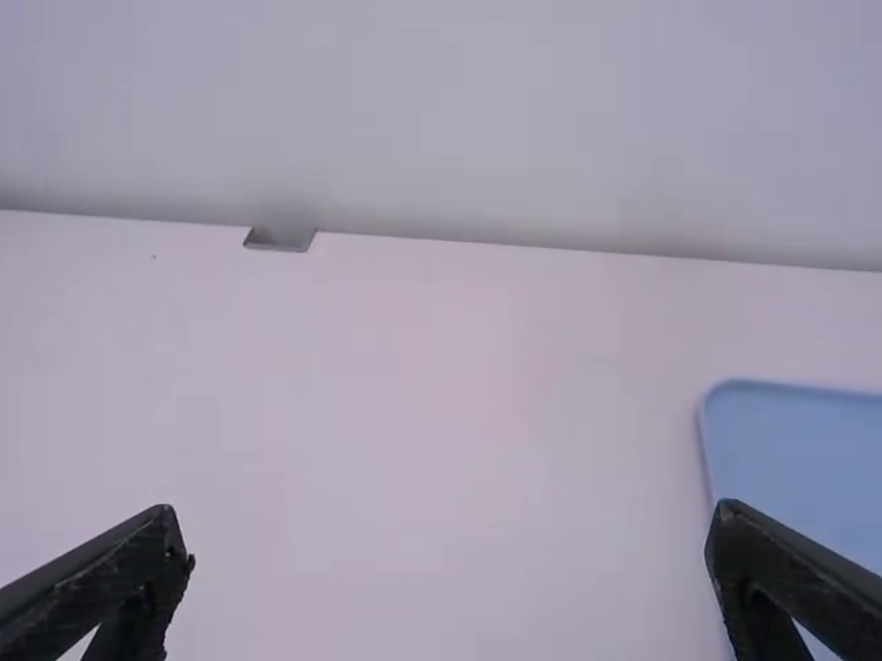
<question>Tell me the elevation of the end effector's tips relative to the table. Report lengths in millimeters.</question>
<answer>229 mm</answer>
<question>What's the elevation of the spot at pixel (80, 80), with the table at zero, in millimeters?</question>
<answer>126 mm</answer>
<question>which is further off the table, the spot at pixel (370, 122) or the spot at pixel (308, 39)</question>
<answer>the spot at pixel (308, 39)</answer>
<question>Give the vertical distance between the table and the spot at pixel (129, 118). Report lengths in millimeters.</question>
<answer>93 mm</answer>
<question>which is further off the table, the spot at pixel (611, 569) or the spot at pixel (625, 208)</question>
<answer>the spot at pixel (625, 208)</answer>
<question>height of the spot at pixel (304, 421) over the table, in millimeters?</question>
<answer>0 mm</answer>
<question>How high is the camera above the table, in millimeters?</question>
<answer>324 mm</answer>
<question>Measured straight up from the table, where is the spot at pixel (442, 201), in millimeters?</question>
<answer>26 mm</answer>
